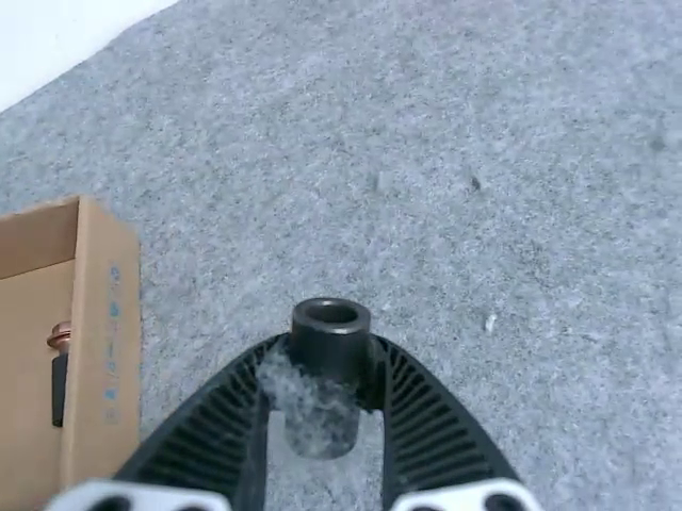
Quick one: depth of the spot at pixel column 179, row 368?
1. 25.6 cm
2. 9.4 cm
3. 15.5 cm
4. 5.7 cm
1.
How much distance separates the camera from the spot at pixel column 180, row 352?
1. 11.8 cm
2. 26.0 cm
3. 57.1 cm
2.
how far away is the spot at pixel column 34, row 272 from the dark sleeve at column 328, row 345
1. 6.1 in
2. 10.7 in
2.
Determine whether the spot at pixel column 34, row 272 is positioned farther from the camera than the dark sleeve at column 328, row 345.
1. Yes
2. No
1.
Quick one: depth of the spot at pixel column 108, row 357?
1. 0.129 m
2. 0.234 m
2.
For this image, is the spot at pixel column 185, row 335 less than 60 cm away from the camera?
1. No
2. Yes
2.
